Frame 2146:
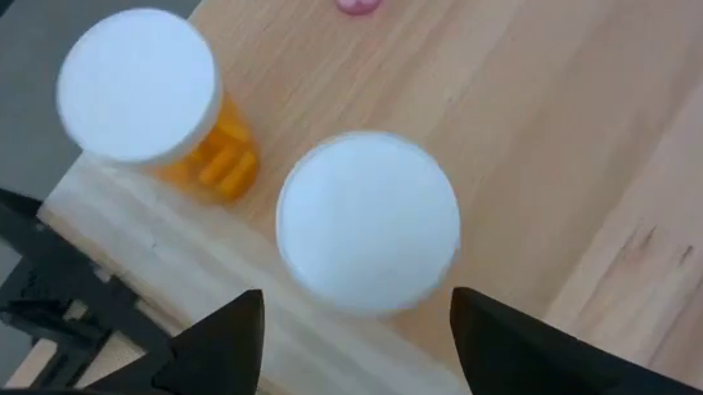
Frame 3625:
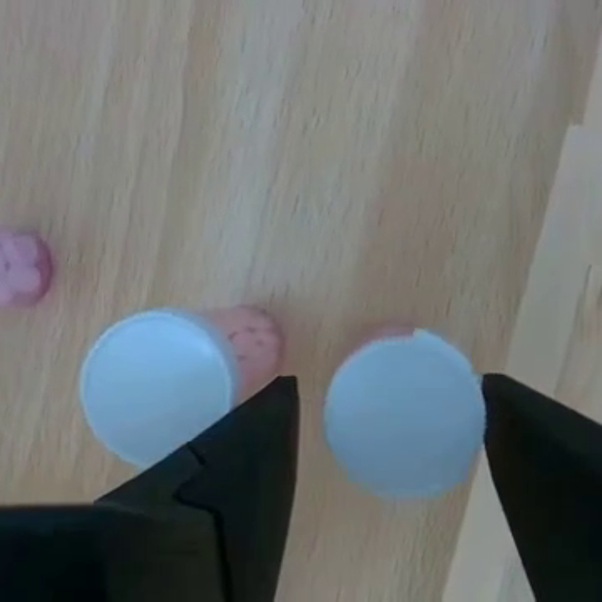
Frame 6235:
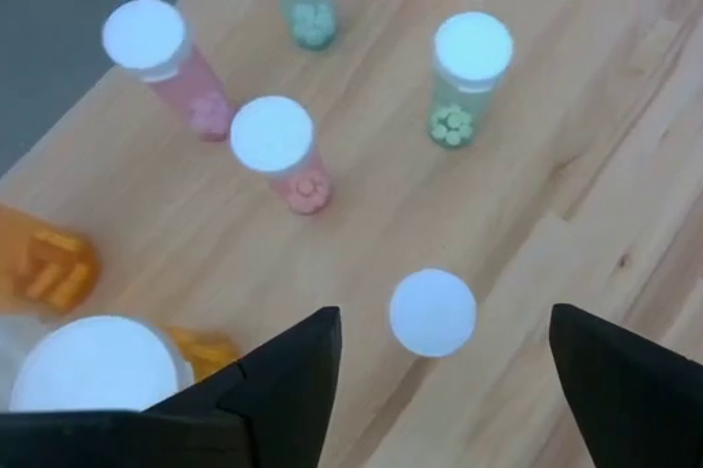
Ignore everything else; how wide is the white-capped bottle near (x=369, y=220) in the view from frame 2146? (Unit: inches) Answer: 1.7 in
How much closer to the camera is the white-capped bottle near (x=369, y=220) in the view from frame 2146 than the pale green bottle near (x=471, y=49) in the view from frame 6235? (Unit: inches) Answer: 1.8 in
